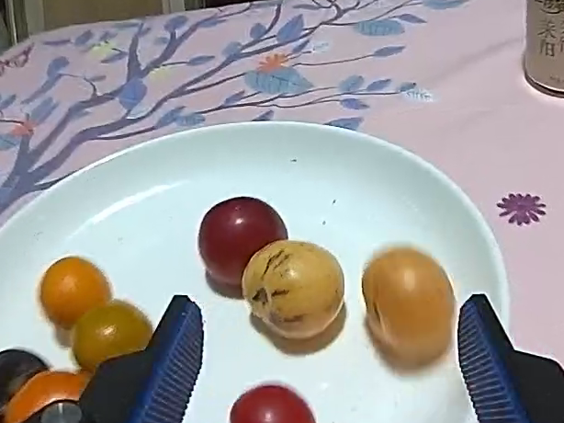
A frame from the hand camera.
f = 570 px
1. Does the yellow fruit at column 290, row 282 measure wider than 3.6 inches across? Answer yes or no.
No.
